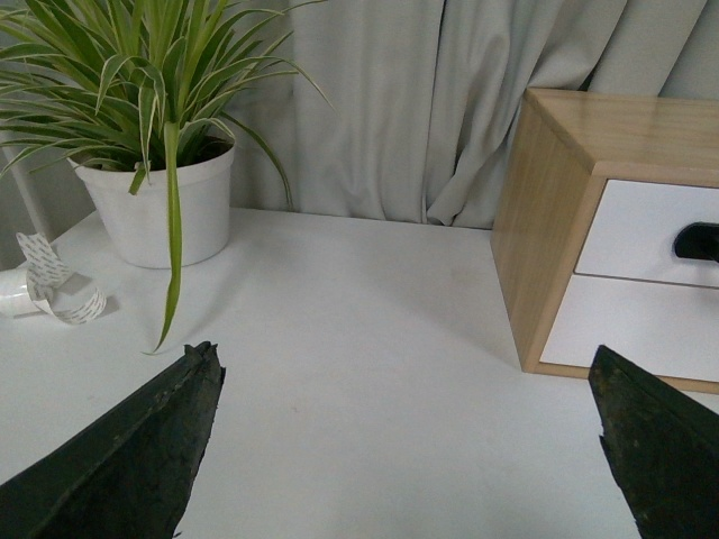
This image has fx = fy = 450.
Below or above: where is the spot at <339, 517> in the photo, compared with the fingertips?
below
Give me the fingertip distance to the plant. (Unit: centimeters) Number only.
38.3
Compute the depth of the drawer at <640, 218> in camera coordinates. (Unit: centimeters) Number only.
32.0
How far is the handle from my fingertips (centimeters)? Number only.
32.2
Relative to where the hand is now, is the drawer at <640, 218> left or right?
right
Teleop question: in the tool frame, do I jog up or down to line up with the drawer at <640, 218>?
down
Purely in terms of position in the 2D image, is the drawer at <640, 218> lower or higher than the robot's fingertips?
higher
